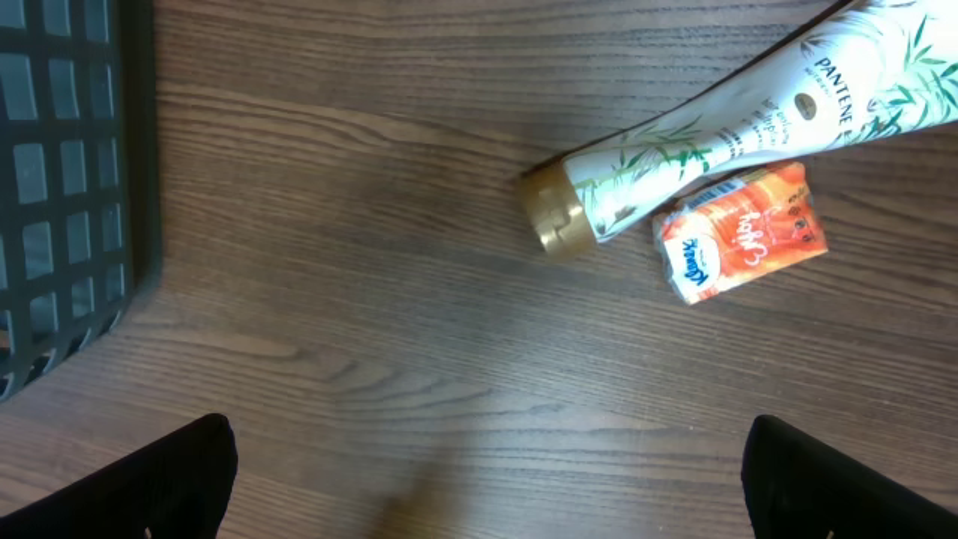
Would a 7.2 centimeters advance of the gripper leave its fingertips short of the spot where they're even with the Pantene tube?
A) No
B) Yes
B

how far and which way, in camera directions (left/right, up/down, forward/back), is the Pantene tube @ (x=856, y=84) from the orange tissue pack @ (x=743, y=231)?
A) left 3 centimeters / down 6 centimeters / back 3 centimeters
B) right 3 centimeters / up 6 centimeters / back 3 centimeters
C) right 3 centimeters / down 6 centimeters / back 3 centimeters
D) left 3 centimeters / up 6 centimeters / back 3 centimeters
B

